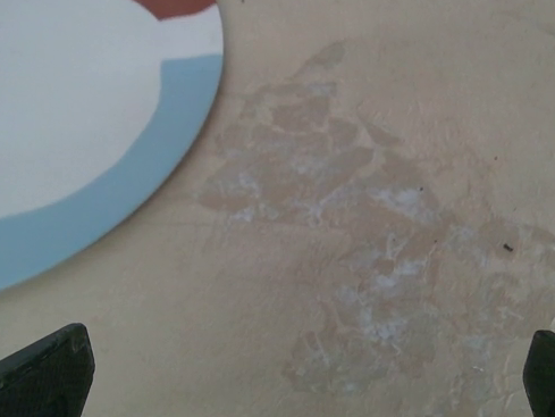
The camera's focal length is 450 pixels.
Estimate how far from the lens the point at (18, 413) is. 7.5 cm
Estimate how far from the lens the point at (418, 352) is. 16.6 cm
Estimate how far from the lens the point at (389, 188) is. 19.7 cm
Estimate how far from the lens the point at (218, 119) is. 21.7 cm
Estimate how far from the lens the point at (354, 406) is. 15.9 cm
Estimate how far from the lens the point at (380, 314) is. 17.3 cm
